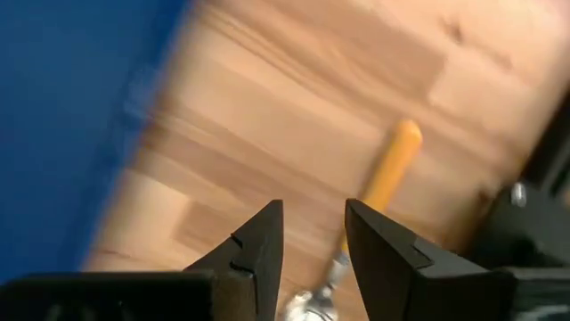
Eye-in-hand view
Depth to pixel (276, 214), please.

approximately 0.090m

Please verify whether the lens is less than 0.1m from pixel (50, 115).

no

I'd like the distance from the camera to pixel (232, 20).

approximately 0.186m

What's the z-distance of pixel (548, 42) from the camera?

approximately 0.199m

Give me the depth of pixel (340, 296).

approximately 0.210m

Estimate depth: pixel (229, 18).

approximately 0.185m

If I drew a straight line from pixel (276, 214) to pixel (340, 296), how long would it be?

approximately 0.151m

